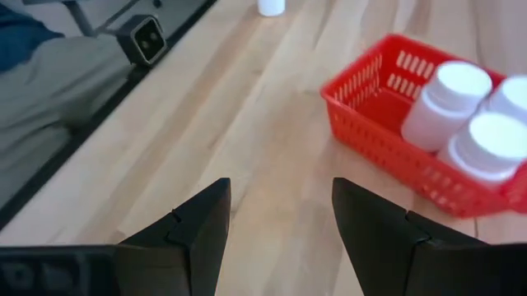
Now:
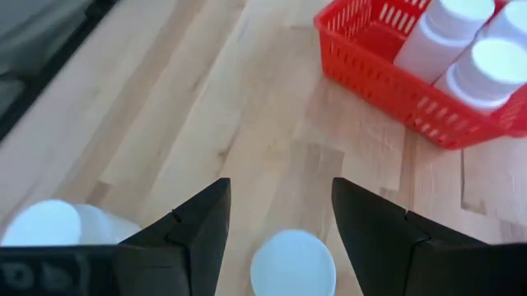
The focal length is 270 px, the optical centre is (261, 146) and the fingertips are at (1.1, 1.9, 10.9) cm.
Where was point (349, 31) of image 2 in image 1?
[356, 100]
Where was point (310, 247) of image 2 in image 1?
out of view
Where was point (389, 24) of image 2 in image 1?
[398, 91]
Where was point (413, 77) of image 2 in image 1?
[415, 147]
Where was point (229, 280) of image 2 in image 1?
out of view
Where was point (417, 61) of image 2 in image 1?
[419, 130]
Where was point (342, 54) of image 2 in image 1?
[348, 122]
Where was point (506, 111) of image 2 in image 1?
[513, 185]
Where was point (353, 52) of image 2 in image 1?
[357, 120]
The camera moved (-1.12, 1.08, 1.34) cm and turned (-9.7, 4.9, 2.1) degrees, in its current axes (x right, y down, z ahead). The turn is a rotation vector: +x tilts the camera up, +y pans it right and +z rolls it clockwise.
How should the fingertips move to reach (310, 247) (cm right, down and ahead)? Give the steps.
Same point in image 1: out of view, so can't triangulate
Depth ≈ 13.5 cm
Right of the camera = (x - centre x) · depth / focal length = (310 - 261) · 13.5 / 270 = 2.5 cm
Down from the camera = (y - centre y) · depth / focal length = (247 - 146) · 13.5 / 270 = 5.0 cm
From the fingertips = (right, down, depth) - fingertips = (2.5, 5.0, 13.5) - (1.1, 1.9, 10.9) = (1.4, 3.1, 2.6) cm
Would closing now pinch that exact spot? no
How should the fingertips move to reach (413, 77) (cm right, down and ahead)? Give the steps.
Same point in image 1: (415, 147)
Lens distortion: small
Corrected for the turn = (415, 147) rotated by (9.7, -4.9, -2.1) degrees = (387, 97)
Parallax in x = 387 - 413 = -26 px
Pixels from centre = 387 - 261 = 126 px
Depth = (focal length · move right - pixels from centre · move ahead) / parallax = (270 · (-1.12) - 126 · 1.34) / (-26) = (-302.4 - 168.84) / (-26) = -471.24 / (-26) = 18.1 cm
Right of the camera = (x - centre x) · depth / focal length = (413 - 261) · 18.1 / 270 = 10.2 cm
Down from the camera = (y - centre y) · depth / focal length = (77 - 146) · 18.1 / 270 = -4.6 cm
From the fingertips = (right, down, depth) - fingertips = (10.2, -4.6, 18.1) - (1.1, 1.9, 10.9) = (9.1, -6.5, 7.2) cm
Would closing now pinch that exact spot? no
